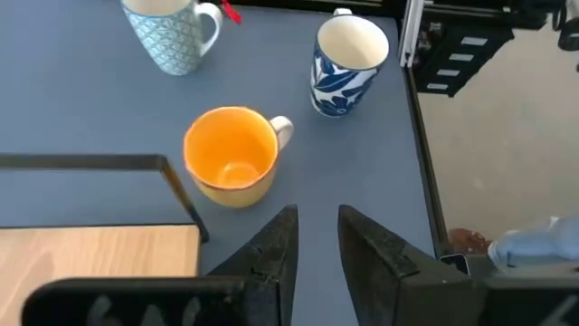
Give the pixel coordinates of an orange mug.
(230, 156)
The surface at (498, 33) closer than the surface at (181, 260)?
nope
